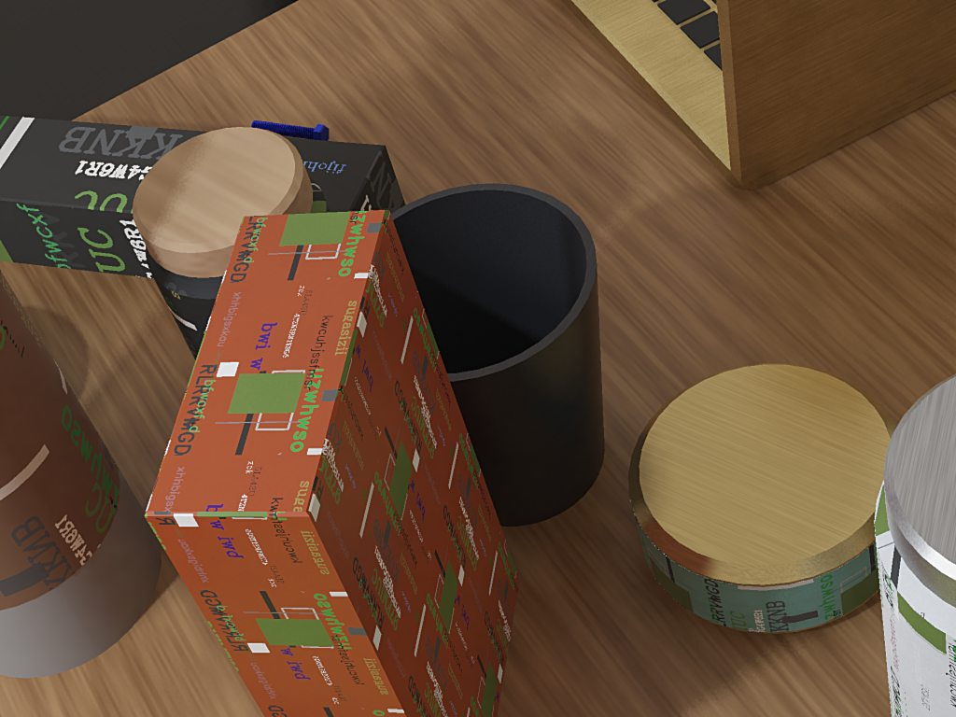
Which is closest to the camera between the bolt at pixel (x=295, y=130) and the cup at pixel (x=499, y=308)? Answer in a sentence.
Comparing how far the bolt at pixel (x=295, y=130) and the cup at pixel (x=499, y=308) are from the camera, the nearer is the cup.
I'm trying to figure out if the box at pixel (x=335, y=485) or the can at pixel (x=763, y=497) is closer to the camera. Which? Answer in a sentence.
For the box at pixel (x=335, y=485) versus the can at pixel (x=763, y=497), closer to the camera is the box.
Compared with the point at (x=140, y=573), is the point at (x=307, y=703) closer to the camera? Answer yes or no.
yes
